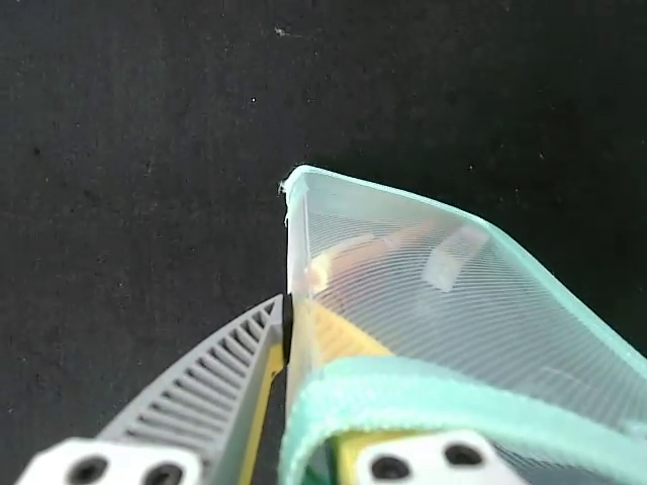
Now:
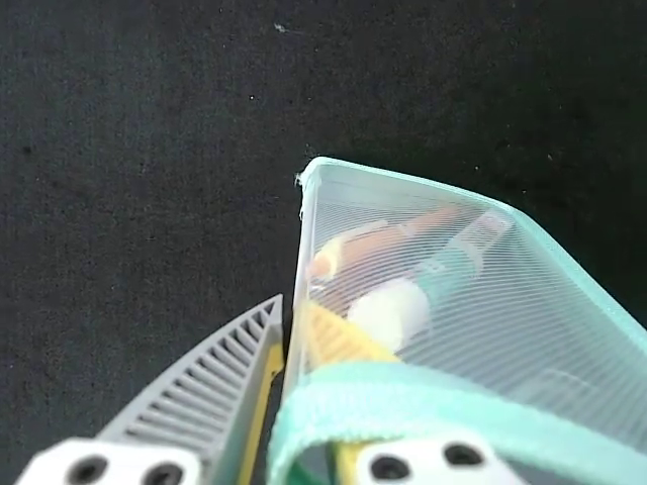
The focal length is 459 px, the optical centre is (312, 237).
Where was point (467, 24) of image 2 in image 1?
[462, 27]
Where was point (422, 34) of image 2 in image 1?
[418, 38]
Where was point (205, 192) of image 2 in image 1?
[209, 192]
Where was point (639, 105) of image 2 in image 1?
[629, 105]
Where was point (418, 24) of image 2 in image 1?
[414, 28]
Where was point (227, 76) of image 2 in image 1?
[230, 79]
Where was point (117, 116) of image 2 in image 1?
[123, 119]
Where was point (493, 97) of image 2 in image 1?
[487, 98]
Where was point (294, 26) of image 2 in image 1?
[294, 30]
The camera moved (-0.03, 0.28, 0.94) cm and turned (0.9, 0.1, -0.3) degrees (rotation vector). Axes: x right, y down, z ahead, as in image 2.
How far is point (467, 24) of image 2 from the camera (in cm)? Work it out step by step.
In image 1: (462, 27)
Lens distortion: small
Corrected for the turn = (462, 27) rotated by (-0.9, -0.1, 0.3) degrees = (461, 37)
Disparity in y = 37 - 24 = 13 px
Pixels from centre = 37 - 237 = -200 px
Depth = (focal length * move down - pixels from centre * move ahead) / disparity = (459 * 0.28 - (-200) * 0.94) / 13 = (128.52 - (-188)) / 13 = 316.52 / 13 = 24.3 cm
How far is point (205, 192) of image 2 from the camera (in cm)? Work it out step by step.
In image 1: (209, 192)
Lens distortion: small
Corrected for the turn = (209, 192) rotated by (-0.9, -0.1, 0.3) degrees = (209, 199)
Disparity in y = 199 - 192 = 7 px, too small to triangulate
Depth by eye: about 25.4 cm
